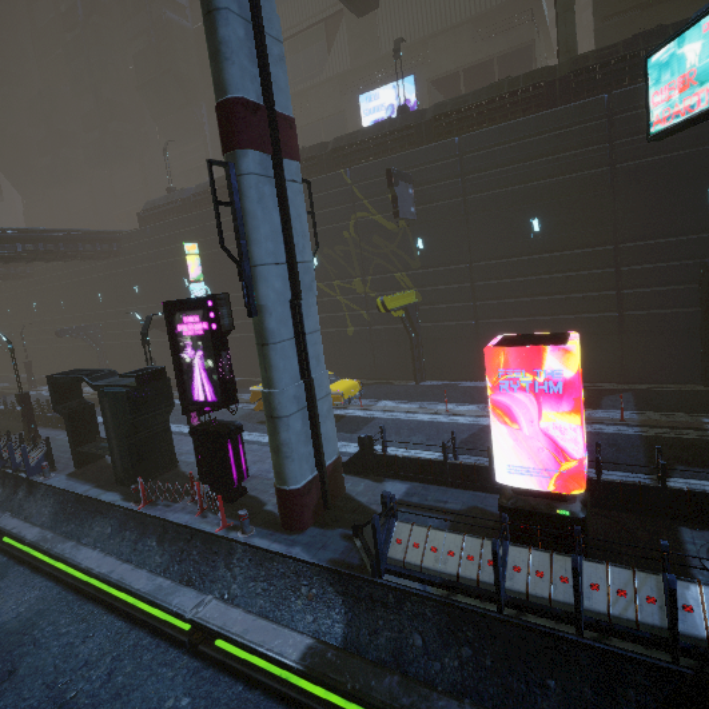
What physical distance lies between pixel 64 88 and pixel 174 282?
49273mm

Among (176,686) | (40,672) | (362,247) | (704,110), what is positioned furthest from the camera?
(362,247)

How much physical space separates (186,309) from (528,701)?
11194mm

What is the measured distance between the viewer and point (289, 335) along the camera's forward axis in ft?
33.8

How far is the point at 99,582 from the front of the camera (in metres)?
11.1

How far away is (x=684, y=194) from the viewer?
1654 centimetres

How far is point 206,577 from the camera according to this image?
35.3 ft

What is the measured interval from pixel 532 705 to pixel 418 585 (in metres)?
2.36

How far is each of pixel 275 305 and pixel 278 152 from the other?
3592 mm

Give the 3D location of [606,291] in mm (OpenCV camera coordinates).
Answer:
(10689, -2737, 18424)

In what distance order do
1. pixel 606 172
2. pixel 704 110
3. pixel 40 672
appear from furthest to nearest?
pixel 606 172 → pixel 40 672 → pixel 704 110

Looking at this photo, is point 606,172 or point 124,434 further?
point 606,172

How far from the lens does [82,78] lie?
161 ft

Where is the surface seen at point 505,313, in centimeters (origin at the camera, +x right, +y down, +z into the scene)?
(714, -205, 2053)

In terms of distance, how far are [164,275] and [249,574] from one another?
27.5m

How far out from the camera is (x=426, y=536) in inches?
355

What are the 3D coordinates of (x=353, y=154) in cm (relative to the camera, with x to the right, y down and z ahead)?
(-11, -1112, 2297)

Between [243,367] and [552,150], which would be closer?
[552,150]

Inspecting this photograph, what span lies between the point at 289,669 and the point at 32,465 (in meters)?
14.7

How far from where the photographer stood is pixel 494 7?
3002 cm

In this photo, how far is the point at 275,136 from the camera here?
31.7 feet

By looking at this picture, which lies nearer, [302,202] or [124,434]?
[302,202]

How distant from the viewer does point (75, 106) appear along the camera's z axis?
55.7 metres
